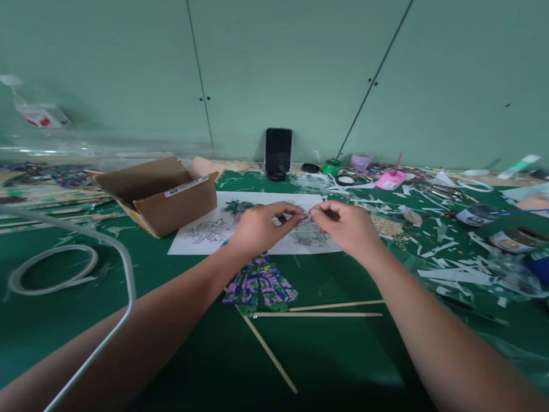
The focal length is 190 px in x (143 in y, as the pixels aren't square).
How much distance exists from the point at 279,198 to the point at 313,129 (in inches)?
11.67

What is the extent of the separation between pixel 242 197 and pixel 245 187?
0.187ft

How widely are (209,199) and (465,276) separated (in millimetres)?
465

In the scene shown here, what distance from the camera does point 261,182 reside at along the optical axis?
0.495m

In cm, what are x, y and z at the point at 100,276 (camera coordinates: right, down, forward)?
(-24.5, 13.2, 25.3)

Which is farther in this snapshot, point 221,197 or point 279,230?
point 221,197

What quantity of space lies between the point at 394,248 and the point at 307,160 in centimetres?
42.1

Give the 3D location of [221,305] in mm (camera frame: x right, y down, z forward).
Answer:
(-67, 168, 232)

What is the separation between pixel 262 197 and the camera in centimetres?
43.4

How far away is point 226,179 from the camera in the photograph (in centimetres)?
49.2

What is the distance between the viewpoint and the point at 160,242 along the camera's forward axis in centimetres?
30.7

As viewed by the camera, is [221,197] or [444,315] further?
[221,197]

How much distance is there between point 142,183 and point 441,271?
52.7 centimetres

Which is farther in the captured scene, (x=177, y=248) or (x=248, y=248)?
(x=177, y=248)

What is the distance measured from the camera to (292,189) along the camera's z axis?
482 millimetres

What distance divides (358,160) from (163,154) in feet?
1.935

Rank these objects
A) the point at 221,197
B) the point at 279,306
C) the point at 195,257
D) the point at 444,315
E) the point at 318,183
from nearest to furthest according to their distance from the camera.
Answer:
the point at 444,315 → the point at 279,306 → the point at 195,257 → the point at 221,197 → the point at 318,183

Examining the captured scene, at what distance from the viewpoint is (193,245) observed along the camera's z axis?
12.15 inches

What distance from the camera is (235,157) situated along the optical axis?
602 millimetres

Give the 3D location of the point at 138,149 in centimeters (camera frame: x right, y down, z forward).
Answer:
(-39.6, -21.8, 54.0)

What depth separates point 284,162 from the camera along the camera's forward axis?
21.34 inches

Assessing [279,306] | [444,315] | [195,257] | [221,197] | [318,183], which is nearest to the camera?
[444,315]

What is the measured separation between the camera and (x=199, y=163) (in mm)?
352
